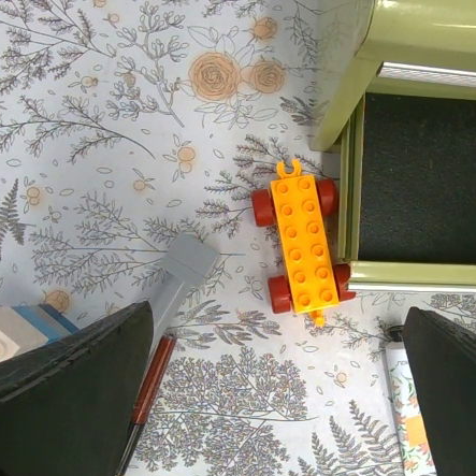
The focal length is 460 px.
Q1. How much farther forward along the gripper's axis is the pencil @ (168, 343) than the fingertips? [cm]
A1. The pencil @ (168, 343) is 8.8 cm ahead.

Q2. The pencil @ (168, 343) sideways from the fingers: how far? [cm]
A2. About 8.1 cm left, I think.

Q3. Work out how far left or right the orange toy car @ (298, 201) is from the claw. [cm]
A3. Around 1.3 cm right.

Q4. How far is the orange toy car @ (298, 201) beyond where the jaws currently end, along the gripper axis? [cm]
A4. 16.2 cm ahead.

